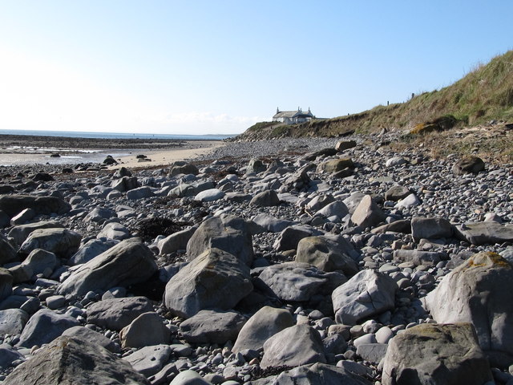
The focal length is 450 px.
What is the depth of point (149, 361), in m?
3.584
